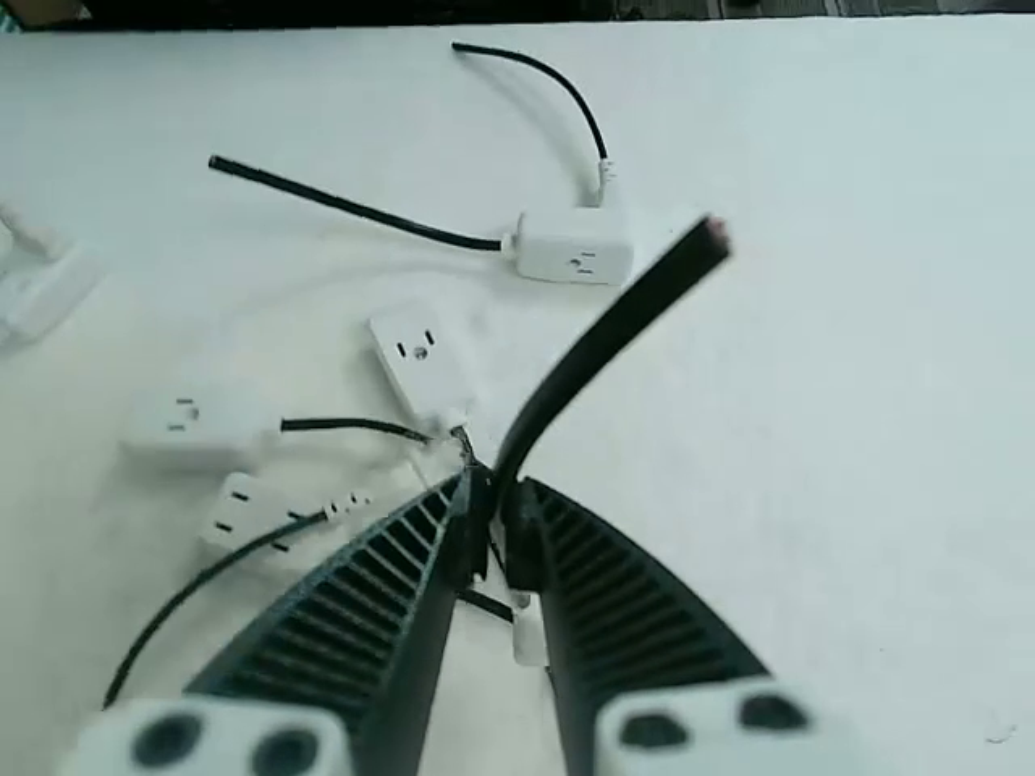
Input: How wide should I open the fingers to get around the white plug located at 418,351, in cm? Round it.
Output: 3
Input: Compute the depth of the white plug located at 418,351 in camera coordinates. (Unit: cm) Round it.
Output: 28
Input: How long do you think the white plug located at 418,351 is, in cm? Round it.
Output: 5
